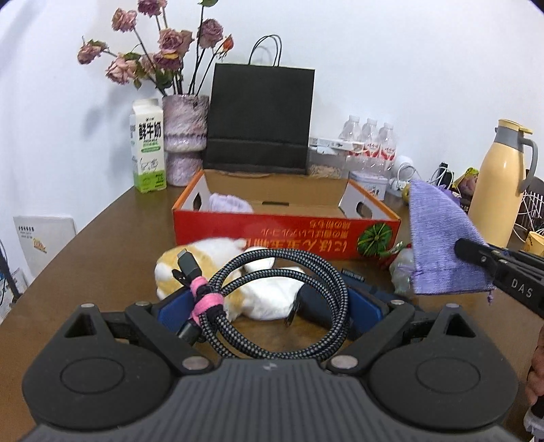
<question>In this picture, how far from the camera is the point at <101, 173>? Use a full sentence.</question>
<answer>The camera is separated from the point at <101, 173> by 0.693 metres.</answer>
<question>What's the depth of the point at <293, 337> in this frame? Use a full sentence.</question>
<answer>The z-distance from the camera to the point at <293, 337> is 0.230 metres.</answer>
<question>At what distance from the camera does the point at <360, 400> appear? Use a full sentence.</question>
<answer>The range from the camera to the point at <360, 400> is 0.044 metres.</answer>
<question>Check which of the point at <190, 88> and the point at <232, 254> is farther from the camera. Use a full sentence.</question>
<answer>Between the point at <232, 254> and the point at <190, 88>, the one that lies farther from the camera is the point at <190, 88>.</answer>
